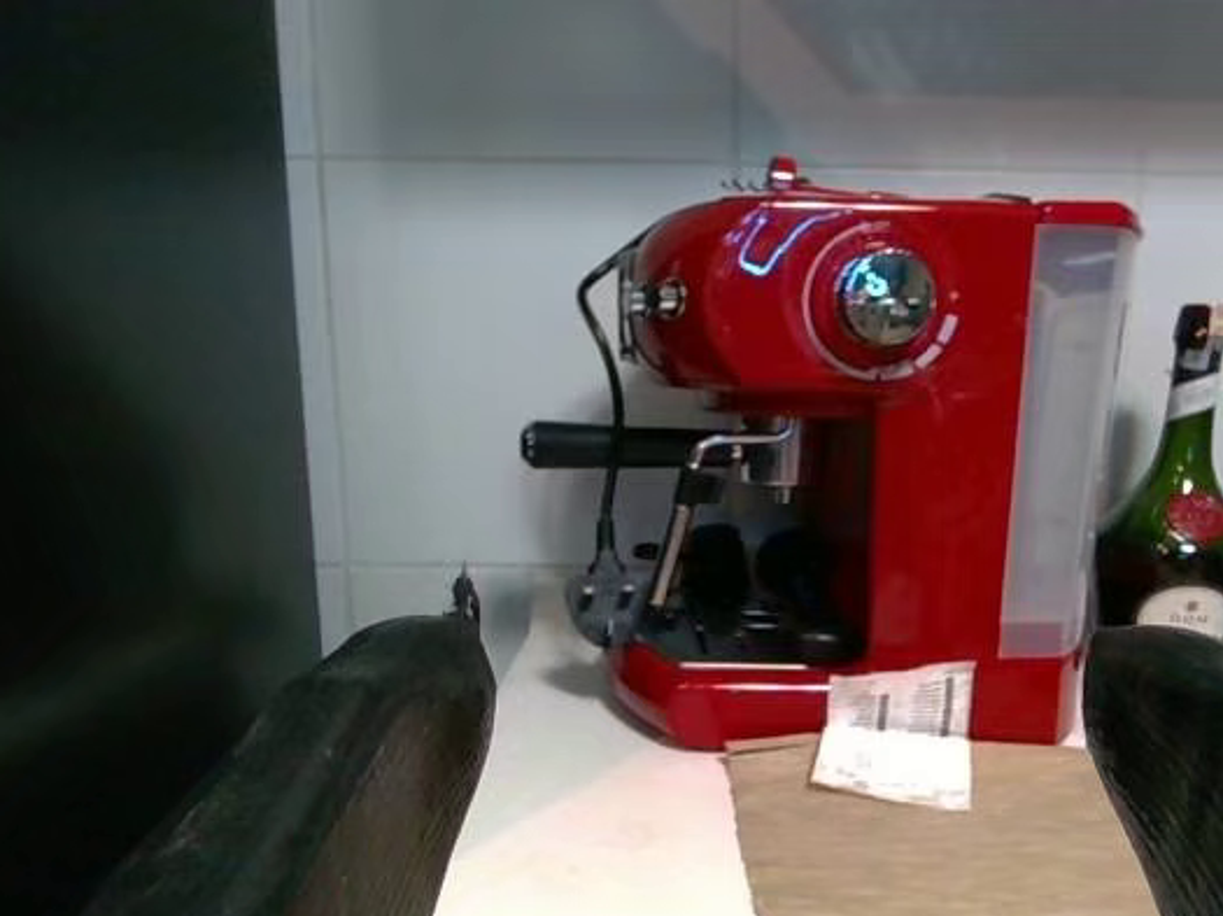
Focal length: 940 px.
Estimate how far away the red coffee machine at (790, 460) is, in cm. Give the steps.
True size ≈ 31.6 cm
Edge pixels: (529, 425), (1099, 502)
Size in the image = sqrt((1099 - 529)^2 + (502 - 425)^2) = 575 px
Depth = focal length * true size / size in the image = 940 * 31.6 / 575 = 51.7 cm
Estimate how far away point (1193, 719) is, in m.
0.079
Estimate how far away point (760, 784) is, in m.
0.438
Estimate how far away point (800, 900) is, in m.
0.344
